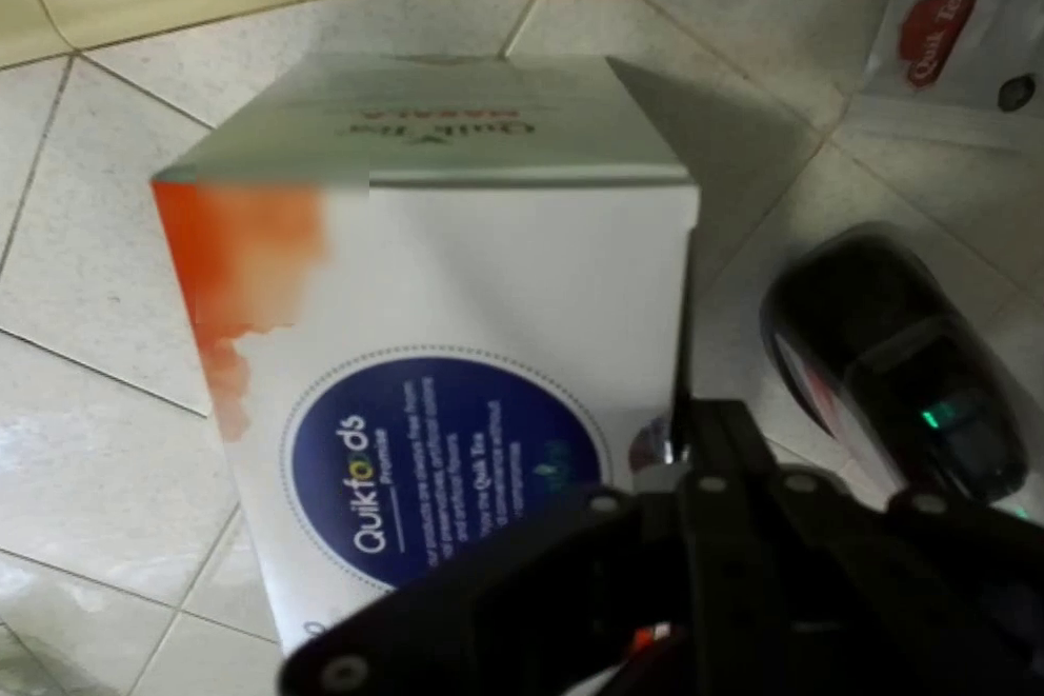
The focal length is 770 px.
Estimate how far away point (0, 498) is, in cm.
31.8
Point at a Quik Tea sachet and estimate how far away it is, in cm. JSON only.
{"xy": [957, 68], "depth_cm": 25.5}
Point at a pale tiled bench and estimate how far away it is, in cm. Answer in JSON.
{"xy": [98, 442], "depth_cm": 30.8}
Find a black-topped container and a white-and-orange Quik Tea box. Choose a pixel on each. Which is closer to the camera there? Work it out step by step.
Black-topped container: pixel (887, 345), depth ~ 22.5 cm
White-and-orange Quik Tea box: pixel (435, 337), depth ~ 14.0 cm
Depths: 14.0 < 22.5
Closer: white-and-orange Quik Tea box
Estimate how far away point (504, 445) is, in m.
0.153
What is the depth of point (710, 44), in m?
0.249
